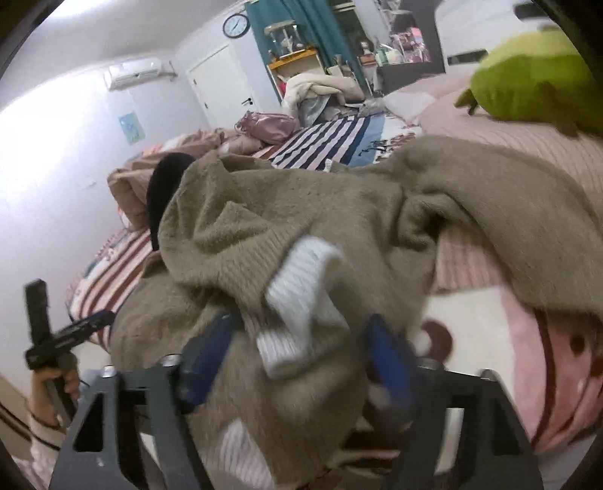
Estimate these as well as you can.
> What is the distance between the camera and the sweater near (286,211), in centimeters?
31.5 centimeters
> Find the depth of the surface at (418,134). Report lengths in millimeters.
525 millimeters
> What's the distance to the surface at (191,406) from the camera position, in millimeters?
59 millimeters
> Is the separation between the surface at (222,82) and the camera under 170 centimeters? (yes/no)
no
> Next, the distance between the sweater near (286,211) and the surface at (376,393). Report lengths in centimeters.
25.1 centimeters
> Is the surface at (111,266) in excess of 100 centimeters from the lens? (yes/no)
no
